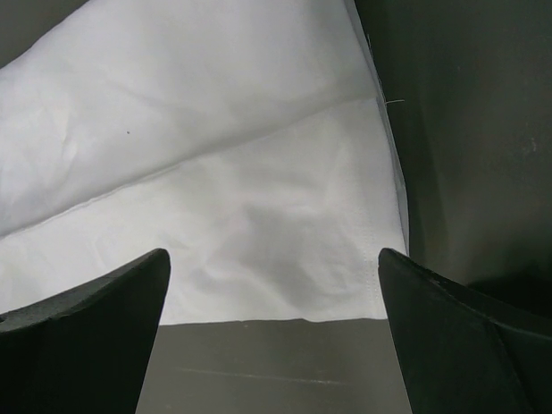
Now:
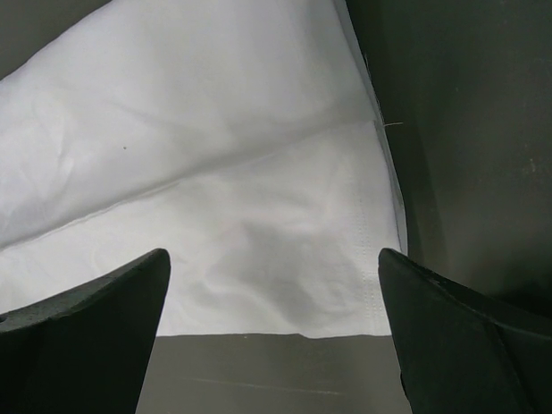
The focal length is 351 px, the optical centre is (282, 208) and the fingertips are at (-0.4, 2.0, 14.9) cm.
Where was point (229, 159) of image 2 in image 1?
[231, 141]
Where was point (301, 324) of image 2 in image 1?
[303, 307]
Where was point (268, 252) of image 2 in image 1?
[270, 235]
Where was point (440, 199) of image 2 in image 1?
[442, 182]
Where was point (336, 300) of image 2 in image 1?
[337, 282]
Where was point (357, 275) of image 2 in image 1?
[358, 257]
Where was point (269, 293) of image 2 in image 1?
[270, 277]
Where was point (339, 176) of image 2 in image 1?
[341, 156]
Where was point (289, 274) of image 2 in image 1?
[291, 256]
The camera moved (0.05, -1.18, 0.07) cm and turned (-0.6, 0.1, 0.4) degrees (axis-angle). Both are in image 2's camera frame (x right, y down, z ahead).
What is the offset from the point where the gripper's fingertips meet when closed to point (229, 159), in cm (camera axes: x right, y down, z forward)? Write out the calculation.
In image 1: (231, 141)
Lens distortion: small
Corrected for the turn = (231, 141) rotated by (0.6, -0.1, -0.4) degrees = (230, 138)
Parallax in y = 138 - 159 = -21 px
Pixels from centre = 138 - 208 = -70 px
Depth = (focal length · move down - pixels from centre · move ahead) / parallax = (351 · (-1.18) - (-70) · 0.07) / (-21) = (-414.18 - (-4.9)) / (-21) = -409.28 / (-21) = 19.5 cm
Right of the camera = (x - centre x) · depth / focal length = (229 - 282) · 19.5 / 351 = -2.9 cm
Down from the camera = (y - centre y) · depth / focal length = (159 - 208) · 19.5 / 351 = -2.7 cm
Offset = (right, down, depth) - fingertips = (-2.9, -2.7, 19.5) - (-0.4, 2.0, 14.9) = (-2.5, -4.7, 4.6) cm
Would the fingertips close on that exact spot? no
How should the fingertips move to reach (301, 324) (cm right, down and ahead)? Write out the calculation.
In image 1: (303, 307)
Lens distortion: small
Corrected for the turn = (303, 307) rotated by (0.6, -0.1, -0.4) degrees = (303, 303)
Parallax in y = 303 - 324 = -21 px
Pixels from centre = 303 - 208 = 95 px
Depth = (focal length · move down - pixels from centre · move ahead) / parallax = (351 · (-1.18) - 95 · 0.07) / (-21) = (-414.18 - 6.65) / (-21) = -420.83 / (-21) = 20.0 cm
Right of the camera = (x - centre x) · depth / focal length = (301 - 282) · 20.0 / 351 = 1.1 cm
Down from the camera = (y - centre y) · depth / focal length = (324 - 208) · 20.0 / 351 = 6.6 cm
Offset = (right, down, depth) - fingertips = (1.1, 6.6, 20.0) - (-0.4, 2.0, 14.9) = (1.5, 4.6, 5.1) cm
Would the fingertips close on that exact spot? no
